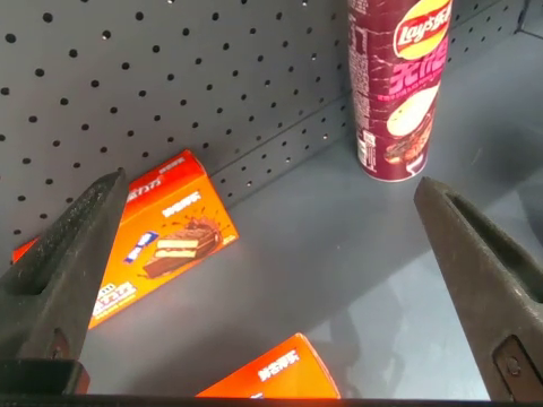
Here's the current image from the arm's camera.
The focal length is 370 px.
I want to know how far the spot at x=95, y=110 is from the camera.
Roughly 0.264 m.
Is the spot at x=172, y=387 nearer the camera than the spot at x=479, y=70, or is it the reverse?
The spot at x=172, y=387.
I wonder if the spot at x=14, y=209 is further away from the camera than the spot at x=216, y=297.
No.
What depth does the camera see the spot at x=205, y=110 at?
Roughly 0.314 m.
